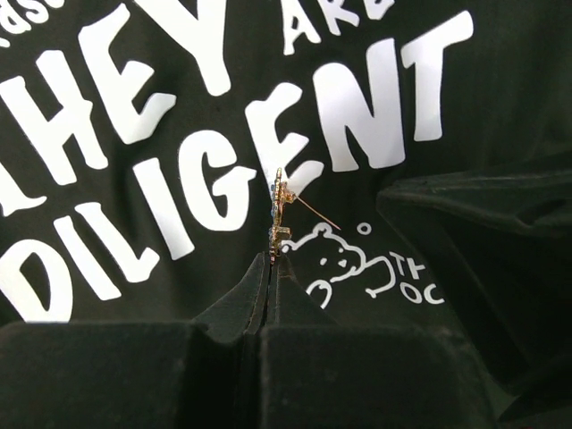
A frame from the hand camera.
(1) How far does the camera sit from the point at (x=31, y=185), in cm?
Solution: 14.8cm
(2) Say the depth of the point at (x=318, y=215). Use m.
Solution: 0.163m
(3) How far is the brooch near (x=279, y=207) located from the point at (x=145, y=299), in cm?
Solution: 8.7cm
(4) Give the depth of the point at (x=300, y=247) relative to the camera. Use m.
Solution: 0.168m
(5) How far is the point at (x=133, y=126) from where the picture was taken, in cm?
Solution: 14.2cm
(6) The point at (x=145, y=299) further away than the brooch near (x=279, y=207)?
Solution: Yes
